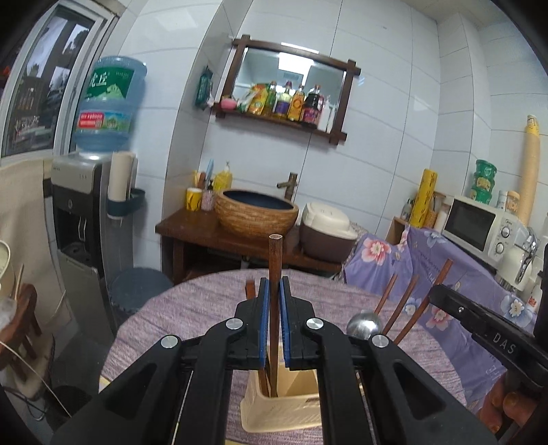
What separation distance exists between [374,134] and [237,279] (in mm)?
1141

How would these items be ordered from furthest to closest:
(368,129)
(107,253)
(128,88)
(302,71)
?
1. (368,129)
2. (302,71)
3. (107,253)
4. (128,88)

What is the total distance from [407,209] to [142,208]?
1.506 metres

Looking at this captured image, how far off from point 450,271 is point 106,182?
4.677 ft

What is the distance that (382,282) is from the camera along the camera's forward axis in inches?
31.43

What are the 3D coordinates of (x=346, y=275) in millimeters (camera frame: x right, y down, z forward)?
(298, 186, 821)

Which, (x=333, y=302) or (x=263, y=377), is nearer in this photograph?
(x=263, y=377)

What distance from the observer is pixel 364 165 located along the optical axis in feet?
3.769

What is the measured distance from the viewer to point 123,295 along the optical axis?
648mm

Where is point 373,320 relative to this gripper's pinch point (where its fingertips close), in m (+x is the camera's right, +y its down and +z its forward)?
(0.118, 0.073, 0.085)

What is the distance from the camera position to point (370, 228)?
127.9 centimetres

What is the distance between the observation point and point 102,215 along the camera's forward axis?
0.574 metres

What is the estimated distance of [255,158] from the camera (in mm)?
1132

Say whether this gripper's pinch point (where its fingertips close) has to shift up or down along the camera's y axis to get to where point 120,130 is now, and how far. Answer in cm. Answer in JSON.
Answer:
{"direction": "up", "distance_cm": 41.1}

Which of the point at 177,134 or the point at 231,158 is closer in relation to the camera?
the point at 177,134

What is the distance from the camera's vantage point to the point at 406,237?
104.3 centimetres

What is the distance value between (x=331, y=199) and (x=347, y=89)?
0.685 metres

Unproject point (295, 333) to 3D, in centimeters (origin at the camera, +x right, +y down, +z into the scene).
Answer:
(0.8, 4.1, 7.6)

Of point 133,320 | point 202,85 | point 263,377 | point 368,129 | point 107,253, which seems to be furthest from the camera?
point 368,129

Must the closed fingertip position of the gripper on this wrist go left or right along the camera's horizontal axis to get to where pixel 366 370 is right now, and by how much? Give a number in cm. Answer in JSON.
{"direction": "right", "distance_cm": 3.4}

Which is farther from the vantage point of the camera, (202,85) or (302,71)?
(302,71)

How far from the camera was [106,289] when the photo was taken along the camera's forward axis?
0.647 m

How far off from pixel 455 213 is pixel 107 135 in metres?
1.606

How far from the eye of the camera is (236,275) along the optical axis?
58.1cm

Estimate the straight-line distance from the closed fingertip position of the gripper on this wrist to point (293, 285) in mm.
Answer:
488

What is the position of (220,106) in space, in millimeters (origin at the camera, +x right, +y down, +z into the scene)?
(-287, -657, 956)

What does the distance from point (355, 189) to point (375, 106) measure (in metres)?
0.561
